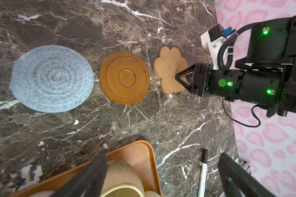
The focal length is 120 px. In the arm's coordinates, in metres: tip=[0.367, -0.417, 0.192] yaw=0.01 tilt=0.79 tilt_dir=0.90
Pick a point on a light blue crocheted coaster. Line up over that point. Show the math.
Light blue crocheted coaster: at (51, 78)
Where the gripper would land: (114, 128)
Gap right in the picture ≈ -0.103 m
Gap up in the picture ≈ 0.086 m
Picture right, in the arm's axes = (cos(yaw), sin(yaw)) = (cos(0.01), sin(0.01)) = (1.000, 0.010)
Picture up, in the arm's axes = (-sin(yaw), cos(yaw)) = (-0.010, 1.000)
Move = gap right × picture right + gap up × picture up = -0.103 × (1.000, 0.010) + 0.086 × (-0.010, 1.000) = (-0.104, 0.085) m
New position = tip + move = (0.367, -0.417) + (-0.104, 0.085) = (0.263, -0.332) m
Distance to move = √((-0.104)² + 0.085²) = 0.134 m
Already lined up (within 0.02 m)? 0.134 ≥ 0.02, so no
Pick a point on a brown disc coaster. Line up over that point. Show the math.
Brown disc coaster: at (124, 77)
Where the gripper would land: (114, 128)
Gap right in the picture ≈ 0.014 m
Gap up in the picture ≈ 0.102 m
Picture right, in the arm's axes = (cos(yaw), sin(yaw)) = (cos(0.01), sin(0.01)) = (1.000, 0.010)
Picture up, in the arm's axes = (-sin(yaw), cos(yaw)) = (-0.010, 1.000)
Move = gap right × picture right + gap up × picture up = 0.014 × (1.000, 0.010) + 0.102 × (-0.010, 1.000) = (0.013, 0.102) m
New position = tip + move = (0.367, -0.417) + (0.013, 0.102) = (0.380, -0.315) m
Distance to move = √(0.013² + 0.102²) = 0.103 m
Already lined up (within 0.02 m)? 0.103 ≥ 0.02, so no
